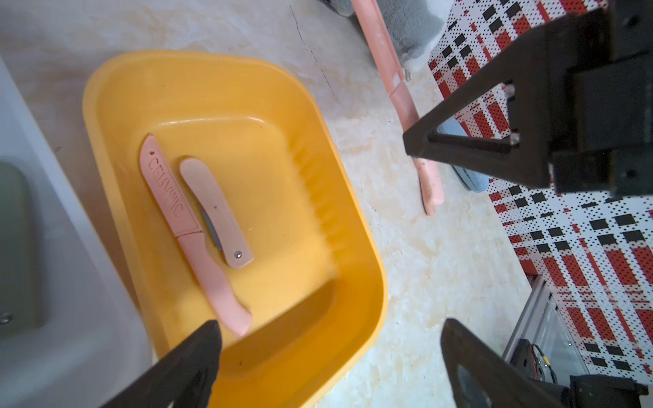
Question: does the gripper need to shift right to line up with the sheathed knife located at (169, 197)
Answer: no

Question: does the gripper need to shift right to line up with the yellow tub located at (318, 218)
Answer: no

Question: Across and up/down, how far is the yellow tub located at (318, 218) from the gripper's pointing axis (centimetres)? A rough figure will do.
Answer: 1 centimetre left and 4 centimetres down

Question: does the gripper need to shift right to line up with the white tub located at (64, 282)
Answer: no

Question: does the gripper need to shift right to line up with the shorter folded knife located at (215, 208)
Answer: no

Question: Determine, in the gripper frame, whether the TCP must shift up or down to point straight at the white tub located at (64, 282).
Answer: down

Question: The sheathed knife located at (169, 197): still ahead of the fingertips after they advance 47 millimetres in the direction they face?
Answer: yes

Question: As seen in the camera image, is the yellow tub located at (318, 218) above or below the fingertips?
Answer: above

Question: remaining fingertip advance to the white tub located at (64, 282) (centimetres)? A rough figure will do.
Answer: 5 centimetres

